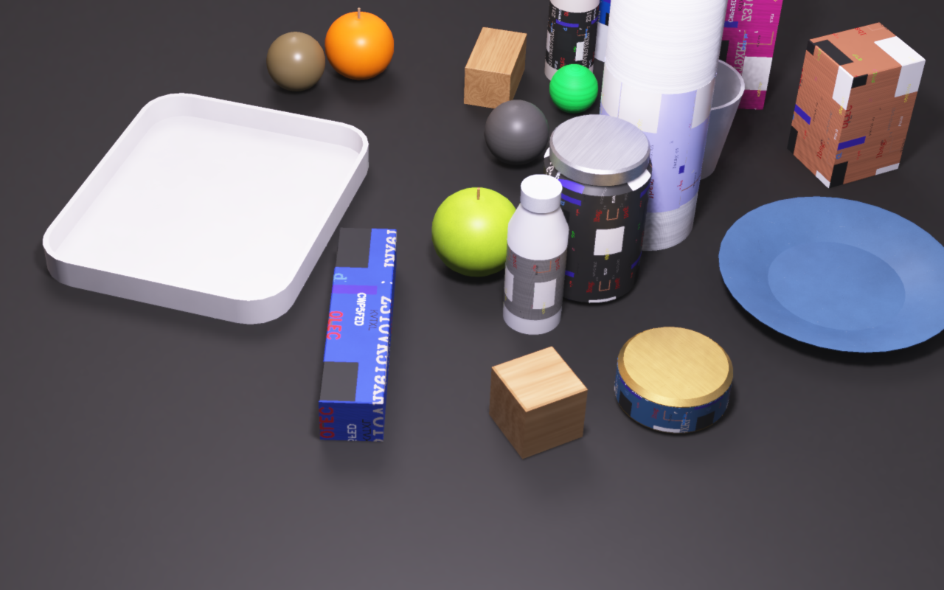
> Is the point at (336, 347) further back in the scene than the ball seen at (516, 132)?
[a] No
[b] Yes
[a] No
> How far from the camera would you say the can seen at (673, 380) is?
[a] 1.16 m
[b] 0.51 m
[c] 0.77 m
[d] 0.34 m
[a] 1.16 m
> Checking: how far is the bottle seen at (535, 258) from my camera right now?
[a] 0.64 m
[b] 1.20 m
[b] 1.20 m
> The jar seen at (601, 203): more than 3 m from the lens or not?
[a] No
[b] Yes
[a] No
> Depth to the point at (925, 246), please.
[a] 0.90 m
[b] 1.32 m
[b] 1.32 m
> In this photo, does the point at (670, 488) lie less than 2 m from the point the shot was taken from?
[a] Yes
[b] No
[a] Yes
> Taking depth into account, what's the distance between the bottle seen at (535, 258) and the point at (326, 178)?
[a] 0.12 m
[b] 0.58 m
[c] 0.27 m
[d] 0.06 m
[c] 0.27 m
